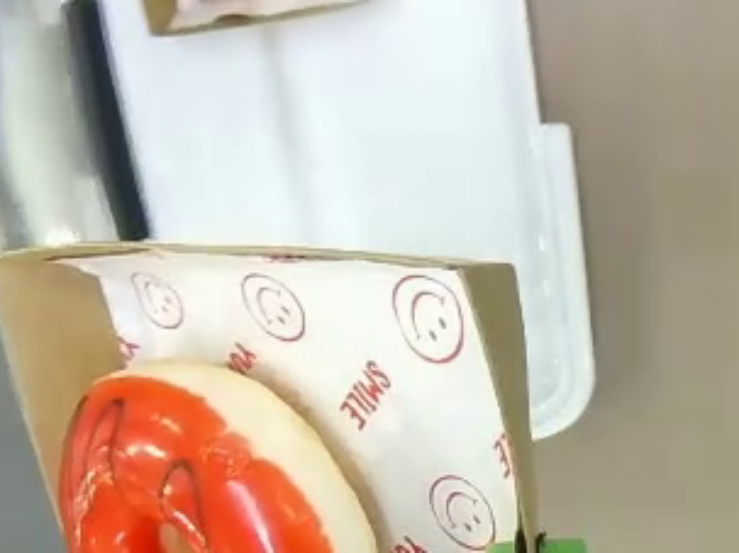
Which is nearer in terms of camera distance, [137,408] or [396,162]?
[137,408]

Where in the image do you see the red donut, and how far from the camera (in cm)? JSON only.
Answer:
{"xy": [213, 534], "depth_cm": 16.9}

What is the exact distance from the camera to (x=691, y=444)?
492 millimetres

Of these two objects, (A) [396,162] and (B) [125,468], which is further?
(A) [396,162]

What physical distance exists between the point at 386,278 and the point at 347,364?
20 mm

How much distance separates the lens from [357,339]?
16.8cm

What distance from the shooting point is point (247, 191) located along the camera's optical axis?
0.521 meters

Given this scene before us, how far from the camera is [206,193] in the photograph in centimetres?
53.2

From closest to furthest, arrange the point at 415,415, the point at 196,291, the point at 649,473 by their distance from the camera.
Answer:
the point at 415,415, the point at 196,291, the point at 649,473

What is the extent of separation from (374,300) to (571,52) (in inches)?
12.39

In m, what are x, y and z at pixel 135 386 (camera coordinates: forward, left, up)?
(0.180, 0.049, -0.022)

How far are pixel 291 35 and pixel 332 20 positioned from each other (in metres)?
0.026

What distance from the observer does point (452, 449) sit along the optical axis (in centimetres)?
16.0

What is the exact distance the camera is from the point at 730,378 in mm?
470

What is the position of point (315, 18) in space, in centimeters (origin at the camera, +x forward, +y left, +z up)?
(47.0, 3.1, 14.1)

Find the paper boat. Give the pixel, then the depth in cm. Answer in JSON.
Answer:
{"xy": [415, 356], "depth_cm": 16.1}

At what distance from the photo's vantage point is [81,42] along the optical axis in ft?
0.982

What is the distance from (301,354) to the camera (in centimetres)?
17.7

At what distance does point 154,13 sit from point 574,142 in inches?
9.46
